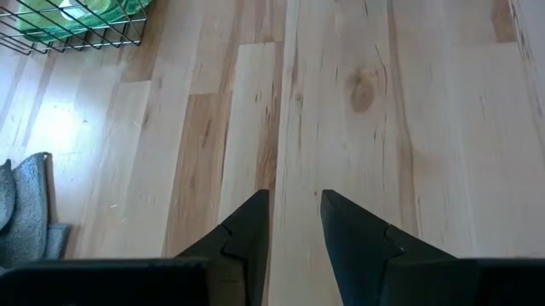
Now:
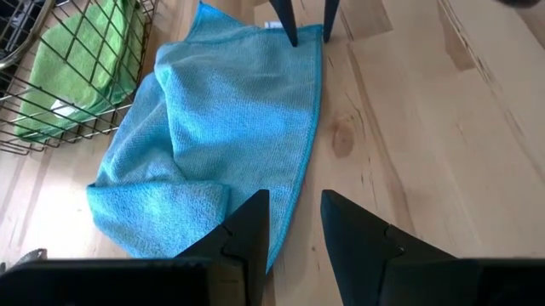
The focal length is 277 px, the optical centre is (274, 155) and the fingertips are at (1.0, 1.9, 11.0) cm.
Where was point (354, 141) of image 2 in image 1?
[374, 97]
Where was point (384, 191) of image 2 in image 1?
[393, 151]
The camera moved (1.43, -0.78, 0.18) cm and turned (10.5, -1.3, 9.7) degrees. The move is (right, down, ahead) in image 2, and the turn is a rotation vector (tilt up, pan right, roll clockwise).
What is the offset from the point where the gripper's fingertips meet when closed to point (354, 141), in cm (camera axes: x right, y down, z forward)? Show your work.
In image 1: (374, 97)
Lens distortion: small
Without the rotation = (374, 97) rotated by (-10.5, 1.3, -9.7) degrees = (372, 132)
Disparity in x = 372 − 354 = 18 px
Pixels from centre = 372 − 274 = 98 px
Depth = (focal length × move right − pixels from centre × move ahead) ÷ disparity = (277 × 1.43 − 98 × 0.18) ÷ 18 = (396.11 − 17.64) ÷ 18 = 378.47 ÷ 18 = 21.0 cm
Right of the camera = (x − centre x) × depth ÷ focal length = (354 − 274) × 21.0 ÷ 277 = 6.1 cm
Down from the camera = (y − centre y) × depth ÷ focal length = (141 − 155) × 21.0 ÷ 277 = -1.1 cm
Offset = (right, down, depth) − fingertips = (6.1, -1.1, 21.0) − (1.0, 1.9, 11.0) = (5.1, -3.0, 10.0) cm
Between the fingers? no
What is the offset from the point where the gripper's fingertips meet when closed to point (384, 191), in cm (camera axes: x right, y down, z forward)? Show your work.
In image 1: (393, 151)
Lens distortion: small
Without the rotation = (393, 151) rotated by (-10.5, 1.3, -9.7) degrees = (403, 181)
Disparity in x = 403 − 384 = 19 px
Pixels from centre = 403 − 274 = 129 px
Depth = (focal length × move right − pixels from centre × move ahead) ÷ disparity = (277 × 1.43 − 129 × 0.18) ÷ 19 = (396.11 − 23.22) ÷ 19 = 372.89 ÷ 19 = 19.6 cm
Right of the camera = (x − centre x) × depth ÷ focal length = (384 − 274) × 19.6 ÷ 277 = 7.8 cm
Down from the camera = (y − centre y) × depth ÷ focal length = (191 − 155) × 19.6 ÷ 277 = 2.5 cm
Offset = (right, down, depth) − fingertips = (7.8, 2.5, 19.6) − (1.0, 1.9, 11.0) = (6.8, 0.6, 8.6) cm
Between the fingers? no
